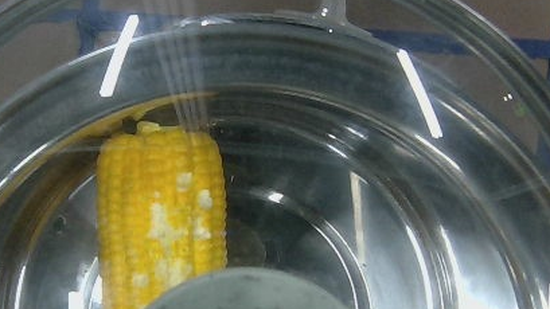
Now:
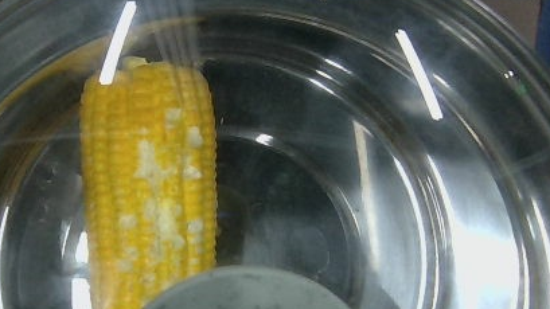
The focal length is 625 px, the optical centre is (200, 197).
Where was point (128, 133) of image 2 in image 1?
[141, 196]
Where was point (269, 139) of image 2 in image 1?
[279, 196]
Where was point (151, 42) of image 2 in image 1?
[165, 112]
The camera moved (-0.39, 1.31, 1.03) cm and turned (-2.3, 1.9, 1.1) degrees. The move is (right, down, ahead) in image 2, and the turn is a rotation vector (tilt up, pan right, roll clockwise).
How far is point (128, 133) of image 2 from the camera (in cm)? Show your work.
Match in image 1: (141, 196)
Lens distortion: small
With the camera's turn undone = (141, 196) rotated by (2.3, -1.9, -1.1) degrees = (120, 172)
Shift in y = 172 − 133 = 39 px
Pixels from centre = 172 − 197 = -25 px
Depth = (focal length × move down − pixels from centre × move ahead) ÷ shift = (625 × 1.31 − (-25) × 1.03) ÷ 39 = (818.75 − (-25.75)) ÷ 39 = 844.5 ÷ 39 = 21.7 cm
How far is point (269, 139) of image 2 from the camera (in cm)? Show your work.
Match in image 1: (279, 196)
Lens distortion: small
With the camera's turn undone = (279, 196) rotated by (2.3, -1.9, -1.1) degrees = (258, 170)
Shift in y = 170 − 139 = 31 px
Pixels from centre = 170 − 197 = -27 px
Depth = (focal length × move down − pixels from centre × move ahead) ÷ shift = (625 × 1.31 − (-27) × 1.03) ÷ 31 = (818.75 − (-27.81)) ÷ 31 = 846.56 ÷ 31 = 27.3 cm
